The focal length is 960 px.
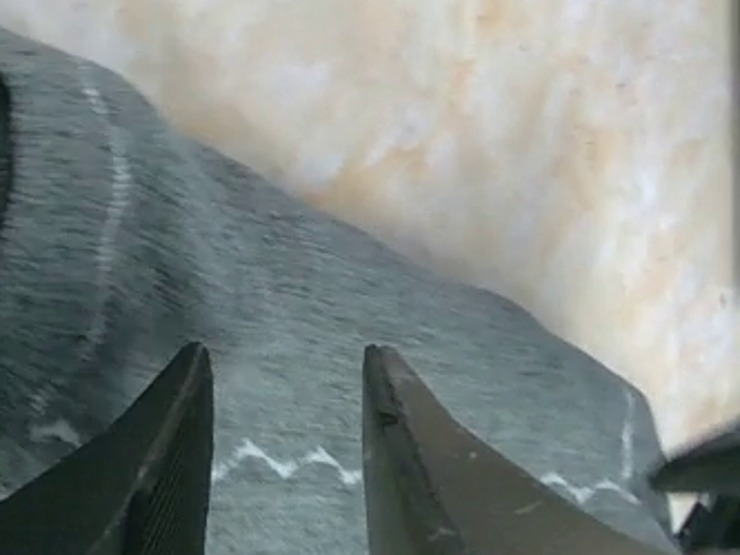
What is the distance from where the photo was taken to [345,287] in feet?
0.596

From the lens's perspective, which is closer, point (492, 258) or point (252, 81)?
point (252, 81)

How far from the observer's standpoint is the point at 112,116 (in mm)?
124

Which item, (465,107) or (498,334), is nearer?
(498,334)

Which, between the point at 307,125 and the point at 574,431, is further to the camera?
the point at 574,431

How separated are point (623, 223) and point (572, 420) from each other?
112 mm

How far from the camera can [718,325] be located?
0.446m

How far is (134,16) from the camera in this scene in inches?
6.79

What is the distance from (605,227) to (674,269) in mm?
69

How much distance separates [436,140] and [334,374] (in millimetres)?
91

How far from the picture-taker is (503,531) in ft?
0.264

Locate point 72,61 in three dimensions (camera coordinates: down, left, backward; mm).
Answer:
(-28, 39, -122)

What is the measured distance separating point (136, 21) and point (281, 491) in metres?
0.092

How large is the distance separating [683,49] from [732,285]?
131 millimetres

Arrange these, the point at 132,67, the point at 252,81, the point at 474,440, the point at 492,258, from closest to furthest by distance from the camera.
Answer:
the point at 474,440 → the point at 132,67 → the point at 252,81 → the point at 492,258

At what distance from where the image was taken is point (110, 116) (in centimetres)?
12.4

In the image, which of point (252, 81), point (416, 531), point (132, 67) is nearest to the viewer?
point (416, 531)

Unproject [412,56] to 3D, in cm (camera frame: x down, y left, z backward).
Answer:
(-5.5, -1.0, -23.9)

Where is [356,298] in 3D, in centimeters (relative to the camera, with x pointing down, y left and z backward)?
(0.4, 0.3, -18.4)

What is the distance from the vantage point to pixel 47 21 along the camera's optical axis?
0.159 m

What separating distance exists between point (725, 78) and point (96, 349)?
13.43 inches

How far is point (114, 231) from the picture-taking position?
12.4 cm

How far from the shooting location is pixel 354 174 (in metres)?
0.229
